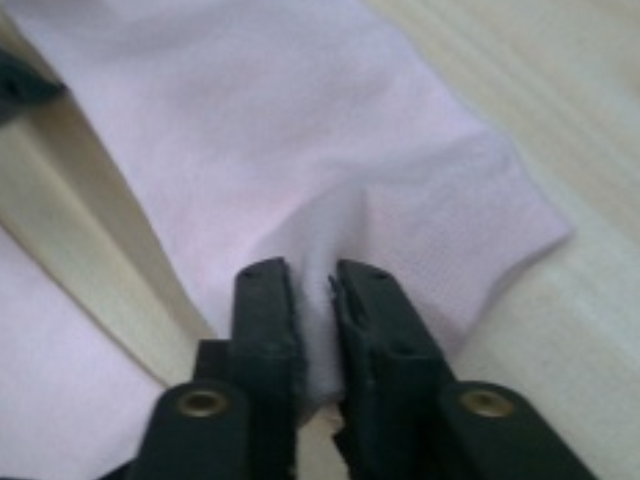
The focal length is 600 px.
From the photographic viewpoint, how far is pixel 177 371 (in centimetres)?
13.2

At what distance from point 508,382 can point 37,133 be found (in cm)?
13.0

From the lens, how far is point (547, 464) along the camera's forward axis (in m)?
0.062

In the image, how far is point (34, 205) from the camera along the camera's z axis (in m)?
0.145

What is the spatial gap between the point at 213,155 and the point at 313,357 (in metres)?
0.055

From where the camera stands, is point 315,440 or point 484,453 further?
point 315,440

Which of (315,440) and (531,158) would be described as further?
(531,158)

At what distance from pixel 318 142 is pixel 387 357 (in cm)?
6.9

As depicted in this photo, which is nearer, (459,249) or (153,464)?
(153,464)

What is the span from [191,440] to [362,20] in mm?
123

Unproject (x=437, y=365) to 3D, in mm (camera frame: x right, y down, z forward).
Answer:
(14, 16, 75)

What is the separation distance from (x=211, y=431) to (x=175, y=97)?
0.088 m

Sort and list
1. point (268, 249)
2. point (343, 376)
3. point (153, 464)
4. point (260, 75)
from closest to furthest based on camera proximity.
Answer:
point (153, 464), point (343, 376), point (268, 249), point (260, 75)

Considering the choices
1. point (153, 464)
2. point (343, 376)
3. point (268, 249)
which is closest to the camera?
point (153, 464)

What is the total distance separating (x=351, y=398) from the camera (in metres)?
0.084

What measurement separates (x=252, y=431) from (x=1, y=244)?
101mm

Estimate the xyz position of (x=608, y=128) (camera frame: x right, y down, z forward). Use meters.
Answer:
(0.068, -0.026, 0.151)

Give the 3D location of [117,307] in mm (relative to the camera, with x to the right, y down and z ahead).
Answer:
(-48, 16, 137)

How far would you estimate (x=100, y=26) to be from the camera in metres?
0.147

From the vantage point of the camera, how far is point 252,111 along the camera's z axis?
5.21 inches

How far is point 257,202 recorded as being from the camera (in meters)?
0.124

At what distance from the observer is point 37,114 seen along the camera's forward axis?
0.153 m

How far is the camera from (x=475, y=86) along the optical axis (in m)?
0.155
